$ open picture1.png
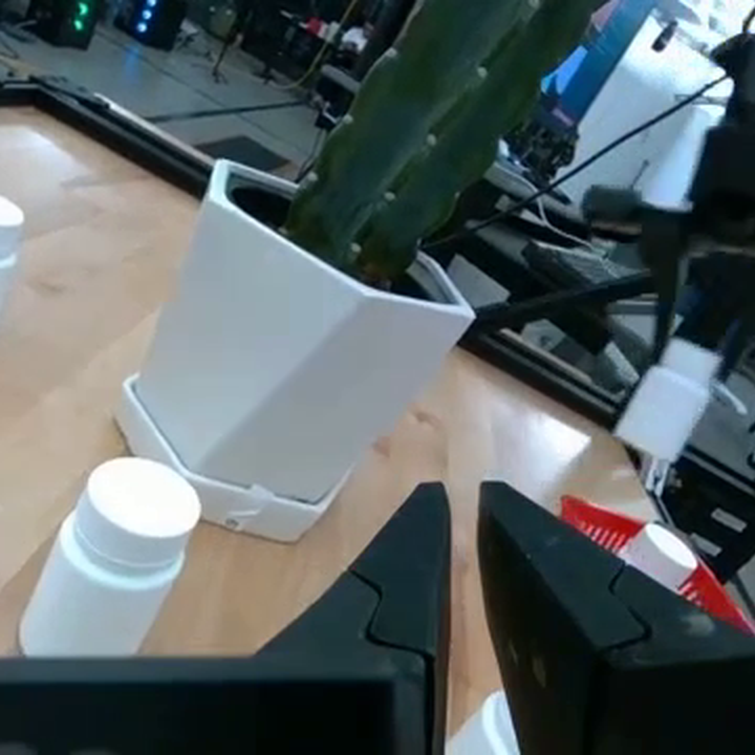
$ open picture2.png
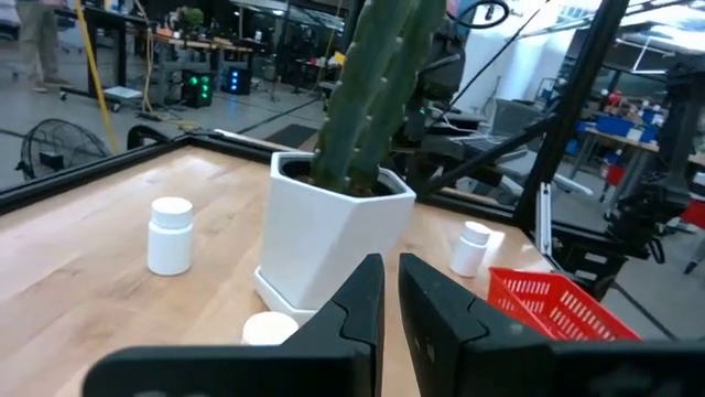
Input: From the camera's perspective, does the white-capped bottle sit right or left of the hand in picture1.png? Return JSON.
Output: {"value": "left"}
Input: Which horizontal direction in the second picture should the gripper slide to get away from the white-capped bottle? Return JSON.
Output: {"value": "left"}
